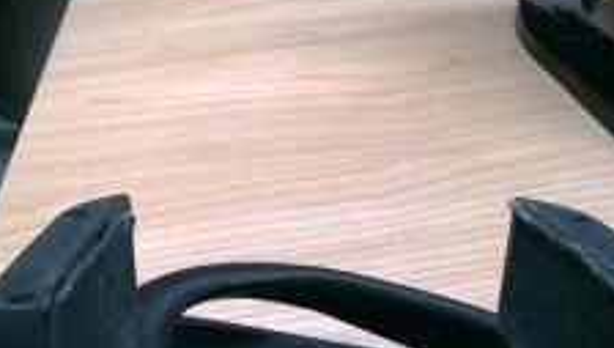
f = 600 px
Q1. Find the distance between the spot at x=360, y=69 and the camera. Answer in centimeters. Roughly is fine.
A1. 35 centimeters.

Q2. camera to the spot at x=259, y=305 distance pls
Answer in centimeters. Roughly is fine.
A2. 21 centimeters.

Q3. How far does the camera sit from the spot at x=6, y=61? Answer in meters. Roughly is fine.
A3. 1.29 meters.

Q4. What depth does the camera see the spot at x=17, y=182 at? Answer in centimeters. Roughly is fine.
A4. 27 centimeters.

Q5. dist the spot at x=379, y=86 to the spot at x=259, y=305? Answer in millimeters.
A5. 169 millimeters.

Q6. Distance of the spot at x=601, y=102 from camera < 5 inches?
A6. No.

